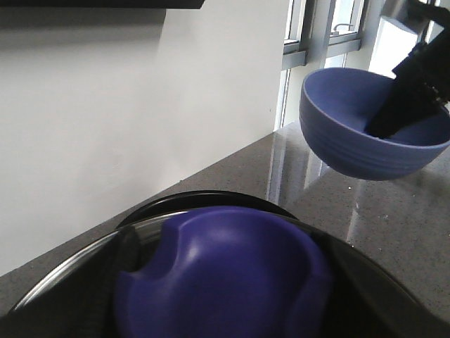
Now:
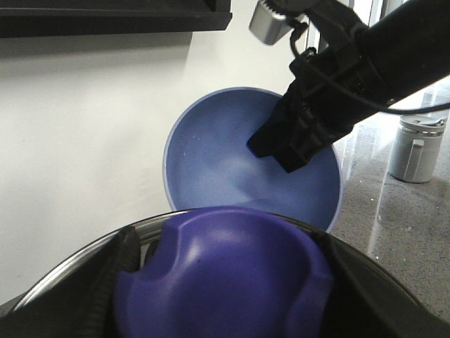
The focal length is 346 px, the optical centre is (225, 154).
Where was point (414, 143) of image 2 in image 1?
hidden
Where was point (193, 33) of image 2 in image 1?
[167, 11]
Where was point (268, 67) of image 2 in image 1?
[248, 51]
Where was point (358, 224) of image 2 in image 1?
[335, 212]
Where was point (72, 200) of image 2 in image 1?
[33, 188]
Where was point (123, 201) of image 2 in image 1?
[91, 188]
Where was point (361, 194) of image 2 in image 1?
[338, 182]
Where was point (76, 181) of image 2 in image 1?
[37, 167]
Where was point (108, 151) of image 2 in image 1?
[73, 136]
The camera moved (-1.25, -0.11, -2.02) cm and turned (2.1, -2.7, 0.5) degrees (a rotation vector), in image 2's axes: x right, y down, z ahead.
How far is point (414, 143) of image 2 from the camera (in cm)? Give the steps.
Match in image 1: hidden, so can't triangulate
Estimated depth ≈ 68.0 cm
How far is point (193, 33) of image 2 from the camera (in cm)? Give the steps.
Match in image 1: (167, 11)
Lens distortion: small
With the camera's turn undone = (167, 11) rotated by (-2.1, 2.7, -0.5) degrees = (183, 27)
Disparity in x = 183 - 193 = -10 px
Pixels from centre = 183 - 225 = -42 px
Depth = (focal length · move right - pixels from centre · move ahead) / disparity = (346 · (-1.25) - (-42) · (-2.02)) / (-10) = (-432.5 - 84.84) / (-10) = -517.34 / (-10) = 51.7 cm
